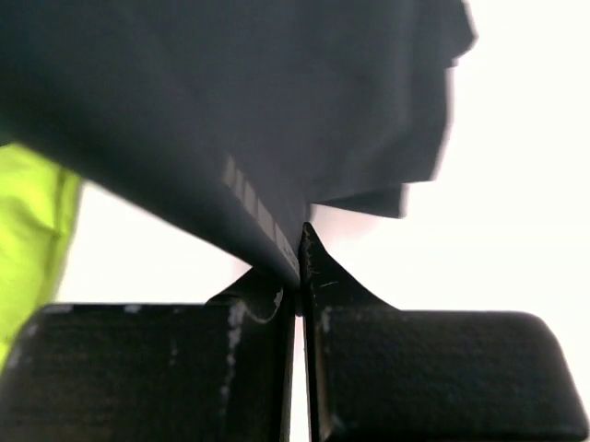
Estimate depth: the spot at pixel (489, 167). approximately 25.0cm
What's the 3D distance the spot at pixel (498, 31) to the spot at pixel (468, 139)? approximately 11.2cm
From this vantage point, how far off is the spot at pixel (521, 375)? approximately 2.8cm
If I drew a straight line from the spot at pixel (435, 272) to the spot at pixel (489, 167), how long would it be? approximately 9.0cm
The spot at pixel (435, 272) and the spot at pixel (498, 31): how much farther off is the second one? approximately 6.4cm
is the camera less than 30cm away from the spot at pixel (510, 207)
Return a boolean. true
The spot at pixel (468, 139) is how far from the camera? approximately 25.7cm
